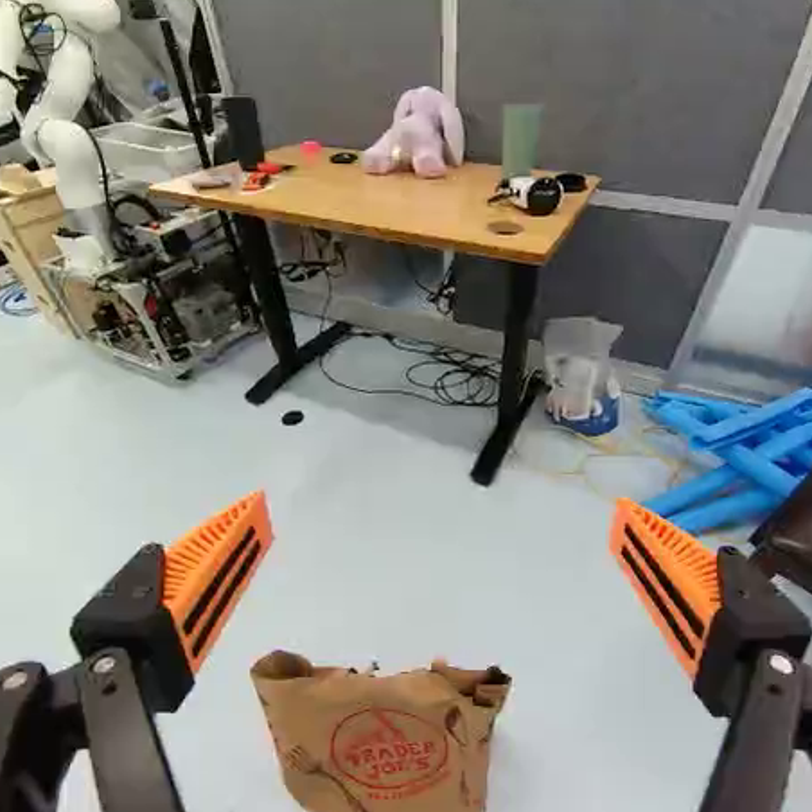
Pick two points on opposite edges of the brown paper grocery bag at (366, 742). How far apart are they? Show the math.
True size ≈ 31.5 cm
Endpoints: (273, 737), (490, 750)
Apparent size = √((490 − 273)² + (750 − 737)²) = 217 px
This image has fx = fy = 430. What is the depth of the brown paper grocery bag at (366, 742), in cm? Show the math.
Depth = focal length × true size / apparent size = 430 × 31.5 / 217 = 62.4 cm
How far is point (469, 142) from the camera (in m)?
1.30
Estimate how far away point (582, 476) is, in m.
1.30
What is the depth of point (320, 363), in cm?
173.0
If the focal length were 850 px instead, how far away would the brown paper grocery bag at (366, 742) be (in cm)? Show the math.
Depth = focal length × true size / apparent size = 850 × 31.5 / 217 = 123.4 cm
